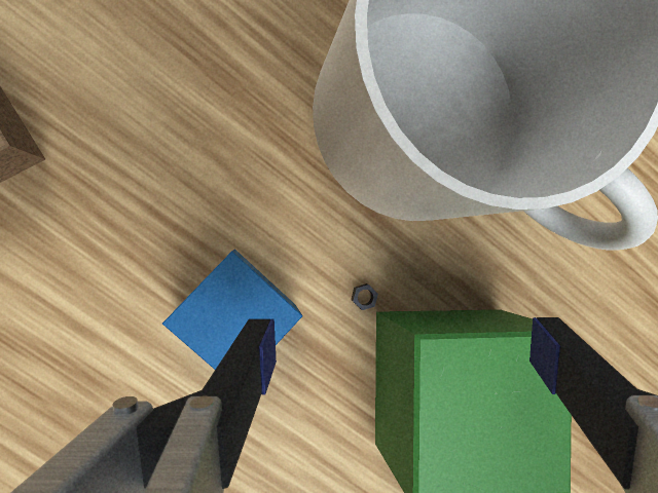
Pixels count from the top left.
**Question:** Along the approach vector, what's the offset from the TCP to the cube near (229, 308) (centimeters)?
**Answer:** About 3 centimeters.

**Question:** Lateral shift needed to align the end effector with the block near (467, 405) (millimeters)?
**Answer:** Right: 23 millimeters.

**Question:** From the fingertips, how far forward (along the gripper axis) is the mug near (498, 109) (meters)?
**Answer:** About 0.10 meters.

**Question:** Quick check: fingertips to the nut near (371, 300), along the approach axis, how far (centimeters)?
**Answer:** About 7 centimeters.

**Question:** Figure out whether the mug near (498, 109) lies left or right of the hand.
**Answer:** Right.

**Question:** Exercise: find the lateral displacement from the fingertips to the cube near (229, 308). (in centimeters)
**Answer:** Left: 6 centimeters.

